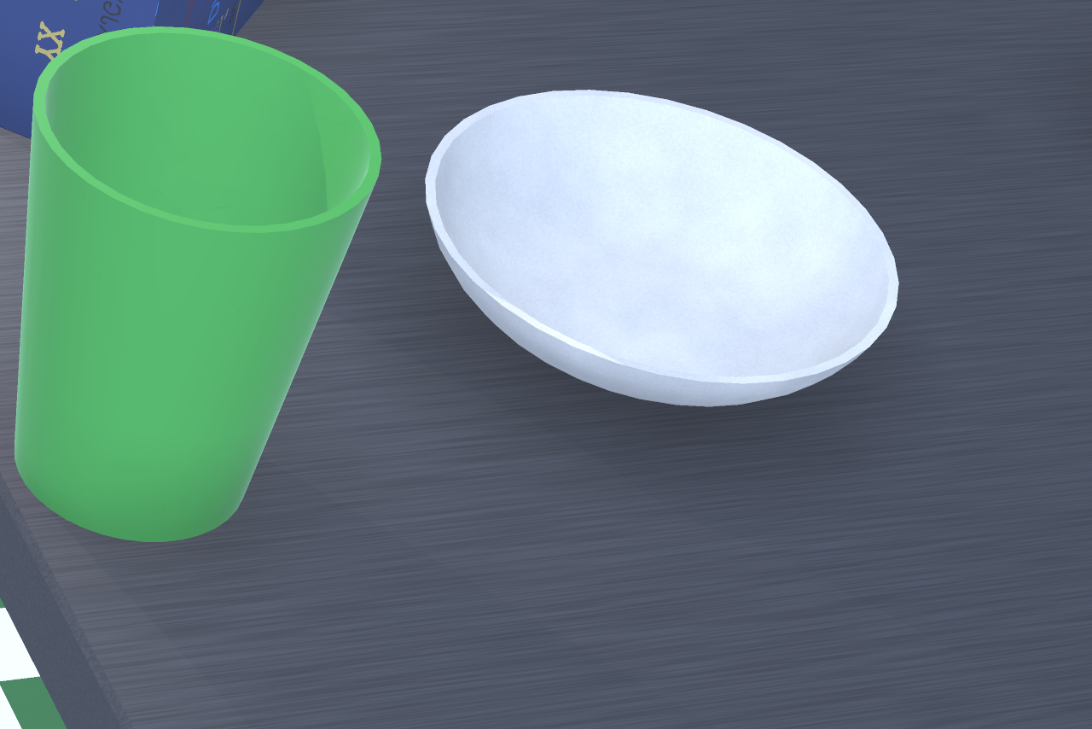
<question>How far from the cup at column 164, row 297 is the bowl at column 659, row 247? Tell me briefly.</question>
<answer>~0.9 feet</answer>
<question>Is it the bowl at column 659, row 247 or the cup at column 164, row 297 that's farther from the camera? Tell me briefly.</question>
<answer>Farther: the bowl</answer>
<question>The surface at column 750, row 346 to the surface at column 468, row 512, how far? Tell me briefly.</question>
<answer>0.4 feet or so.</answer>
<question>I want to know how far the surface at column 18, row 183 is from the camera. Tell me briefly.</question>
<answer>Roughly 4.3 feet from the viewpoint.</answer>
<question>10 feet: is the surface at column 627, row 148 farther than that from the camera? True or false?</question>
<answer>False</answer>
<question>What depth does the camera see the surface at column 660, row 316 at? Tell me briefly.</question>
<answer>I'd estimate 4.4 feet.</answer>
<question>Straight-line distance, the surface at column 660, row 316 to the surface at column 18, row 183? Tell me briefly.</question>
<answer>They're about 0.6 feet apart.</answer>
